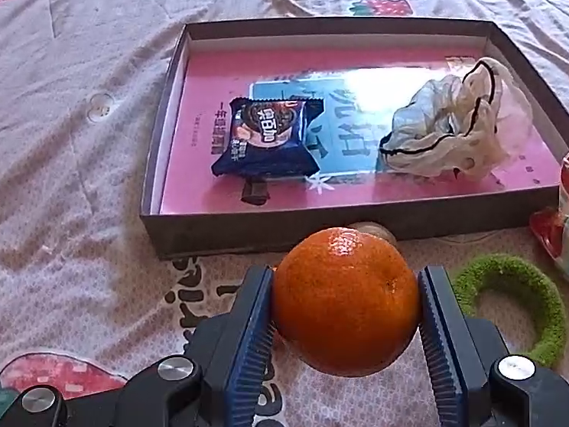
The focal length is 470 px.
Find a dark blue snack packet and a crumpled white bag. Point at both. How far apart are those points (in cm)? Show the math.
Dark blue snack packet: pixel (268, 145), depth: about 29.6 cm
Crumpled white bag: pixel (459, 122), depth: about 31.3 cm
Gap in the image plane: about 12.6 cm
Depth gap = 31.3 - 29.6 = 1.7 cm
Distance = sqrt(gap in the image plane^2 + depth gap^2) = sqrt(12.6^2 + 1.7^2) = 12.7 cm
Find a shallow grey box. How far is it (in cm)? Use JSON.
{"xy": [176, 199], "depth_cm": 28.5}
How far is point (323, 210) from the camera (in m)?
0.254
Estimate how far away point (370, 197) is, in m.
0.301
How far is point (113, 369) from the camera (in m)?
0.197
